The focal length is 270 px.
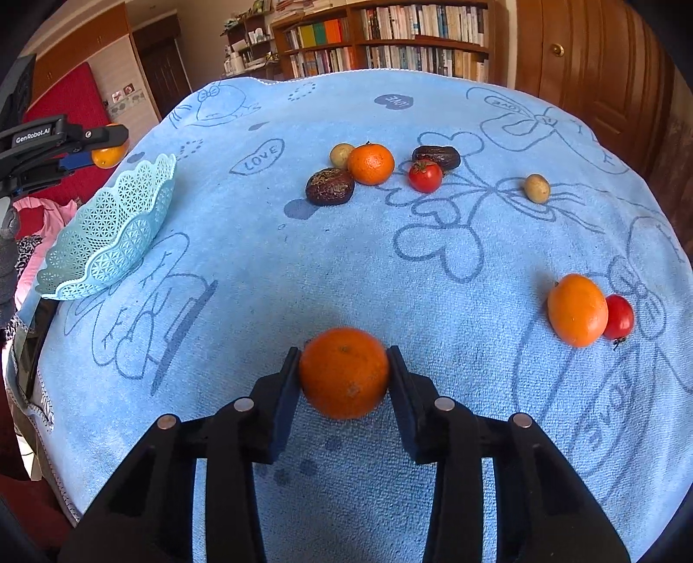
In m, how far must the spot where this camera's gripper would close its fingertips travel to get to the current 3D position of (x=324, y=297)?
0.041

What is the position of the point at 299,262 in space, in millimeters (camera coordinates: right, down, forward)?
(-29, -15, 174)

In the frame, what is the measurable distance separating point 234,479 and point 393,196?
0.203 meters

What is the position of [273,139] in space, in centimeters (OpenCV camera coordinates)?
(-9.2, -18.8, 29.9)

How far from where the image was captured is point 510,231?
0.164 metres

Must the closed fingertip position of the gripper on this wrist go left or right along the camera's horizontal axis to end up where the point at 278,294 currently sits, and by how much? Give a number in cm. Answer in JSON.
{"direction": "left", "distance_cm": 4.1}

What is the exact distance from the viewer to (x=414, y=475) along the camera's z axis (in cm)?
8.9

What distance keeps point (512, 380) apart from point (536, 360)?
2.0 centimetres

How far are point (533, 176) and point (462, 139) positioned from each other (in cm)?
10.6

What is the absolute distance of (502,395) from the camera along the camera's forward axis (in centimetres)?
10.6

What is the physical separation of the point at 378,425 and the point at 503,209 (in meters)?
0.180

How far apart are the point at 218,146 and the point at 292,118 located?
0.390ft

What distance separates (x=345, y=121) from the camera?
0.302 m

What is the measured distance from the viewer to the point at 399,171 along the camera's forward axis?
221mm

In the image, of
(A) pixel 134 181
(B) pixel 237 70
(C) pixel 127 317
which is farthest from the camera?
(B) pixel 237 70

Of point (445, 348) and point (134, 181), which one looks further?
point (134, 181)

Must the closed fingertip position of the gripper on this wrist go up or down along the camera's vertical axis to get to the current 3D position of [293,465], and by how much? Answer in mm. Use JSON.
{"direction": "down", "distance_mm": 43}

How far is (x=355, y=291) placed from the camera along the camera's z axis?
154mm

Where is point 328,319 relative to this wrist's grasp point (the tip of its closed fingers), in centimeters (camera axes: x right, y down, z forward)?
(-1.0, -1.8, 1.6)

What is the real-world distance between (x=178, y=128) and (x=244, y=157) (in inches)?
10.14

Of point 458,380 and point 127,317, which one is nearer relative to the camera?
point 458,380

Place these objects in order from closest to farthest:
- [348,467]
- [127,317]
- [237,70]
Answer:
1. [348,467]
2. [127,317]
3. [237,70]

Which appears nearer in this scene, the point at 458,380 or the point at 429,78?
the point at 458,380

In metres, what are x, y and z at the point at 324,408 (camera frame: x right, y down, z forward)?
(-0.008, 0.048, 0.097)

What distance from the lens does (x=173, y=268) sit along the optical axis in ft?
0.623

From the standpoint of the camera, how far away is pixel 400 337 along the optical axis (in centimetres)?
13.4

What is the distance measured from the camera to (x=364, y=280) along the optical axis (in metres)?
0.158
